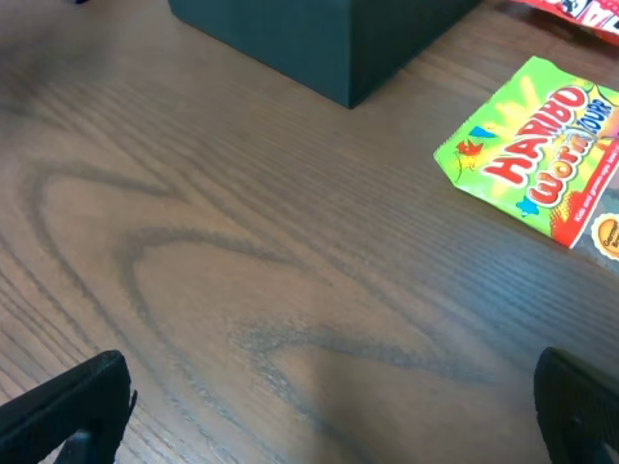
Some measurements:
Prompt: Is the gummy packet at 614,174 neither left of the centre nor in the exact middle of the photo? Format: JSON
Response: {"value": "yes"}

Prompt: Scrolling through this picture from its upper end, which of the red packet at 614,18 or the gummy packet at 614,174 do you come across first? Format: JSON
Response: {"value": "the red packet"}

